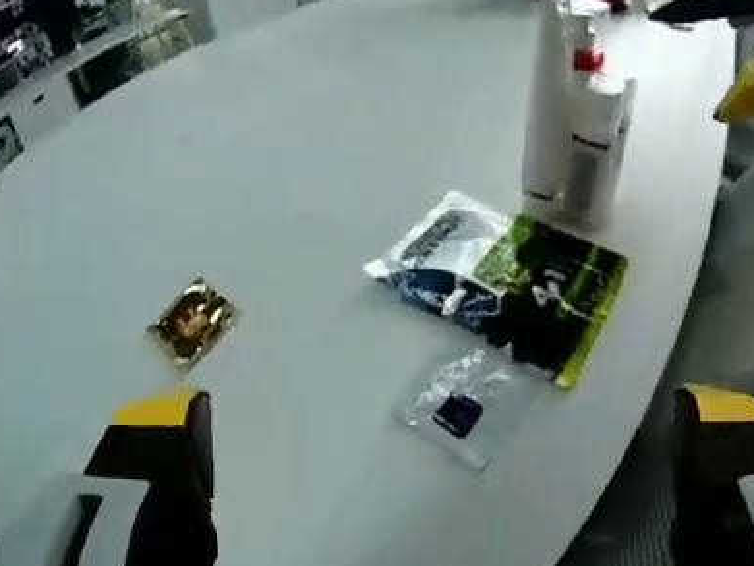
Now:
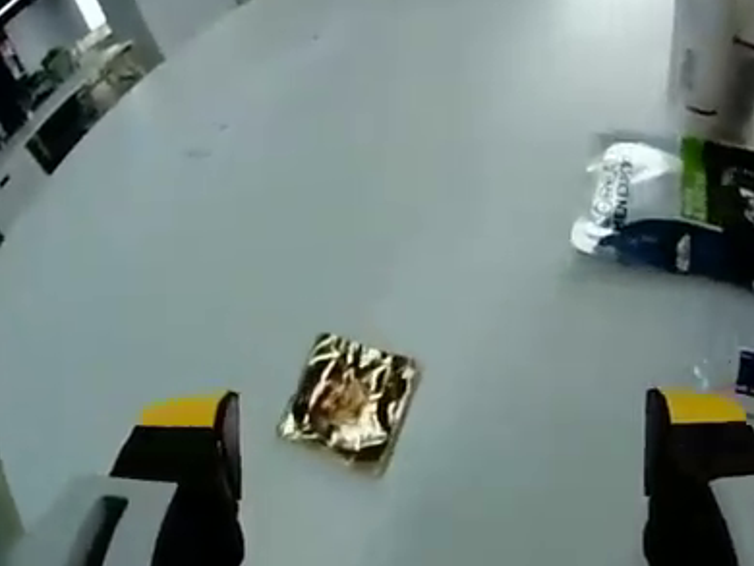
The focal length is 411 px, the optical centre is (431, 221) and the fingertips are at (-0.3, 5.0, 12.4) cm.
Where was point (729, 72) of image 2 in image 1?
[564, 163]
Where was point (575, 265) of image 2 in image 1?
[371, 290]
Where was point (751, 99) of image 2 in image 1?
[588, 192]
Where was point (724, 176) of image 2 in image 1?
[535, 255]
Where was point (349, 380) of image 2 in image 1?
[199, 311]
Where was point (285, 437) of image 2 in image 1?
[149, 334]
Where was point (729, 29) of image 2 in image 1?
[559, 123]
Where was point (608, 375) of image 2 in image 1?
[339, 374]
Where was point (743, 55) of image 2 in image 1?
[577, 148]
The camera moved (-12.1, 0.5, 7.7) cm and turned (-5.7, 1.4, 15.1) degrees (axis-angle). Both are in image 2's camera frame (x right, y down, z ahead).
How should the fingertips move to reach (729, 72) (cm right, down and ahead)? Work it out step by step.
Same point in image 1: (564, 163)
Lens distortion: too large to triangulate
Estimated depth ≈ 19.6 cm
Right of the camera ≈ 18.8 cm
Down from the camera ≈ -9.4 cm
Offset = (right, down, depth) − fingertips = (18.8, -9.4, 19.6) − (-0.3, 5.0, 12.4) = (19.1, -14.4, 7.2) cm
Would the fingertips close on that exact spot? no
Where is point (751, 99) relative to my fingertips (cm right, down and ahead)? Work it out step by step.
Same point in image 1: (588, 192)
Lens distortion: too large to triangulate
Estimated depth ≈ 20.5 cm
Right of the camera ≈ 21.5 cm
Down from the camera ≈ -8.2 cm
Offset = (right, down, depth) − fingertips = (21.5, -8.2, 20.5) − (-0.3, 5.0, 12.4) = (21.8, -13.2, 8.1) cm
Would the fingertips close on that exact spot? no
